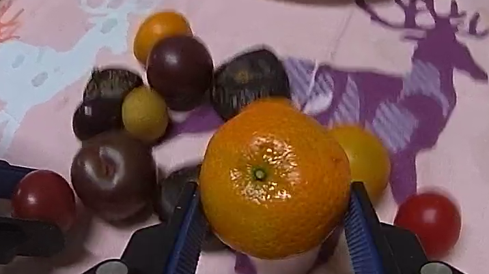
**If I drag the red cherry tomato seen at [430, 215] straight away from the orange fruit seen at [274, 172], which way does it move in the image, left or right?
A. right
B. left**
A.

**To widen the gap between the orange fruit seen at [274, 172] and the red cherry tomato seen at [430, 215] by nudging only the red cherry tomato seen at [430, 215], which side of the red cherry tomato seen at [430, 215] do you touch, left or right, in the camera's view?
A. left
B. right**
A.

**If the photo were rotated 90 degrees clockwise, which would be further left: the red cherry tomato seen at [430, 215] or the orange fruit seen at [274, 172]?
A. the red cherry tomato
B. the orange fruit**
A.

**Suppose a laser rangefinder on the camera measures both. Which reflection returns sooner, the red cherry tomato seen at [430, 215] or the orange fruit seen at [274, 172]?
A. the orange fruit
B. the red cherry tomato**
A.

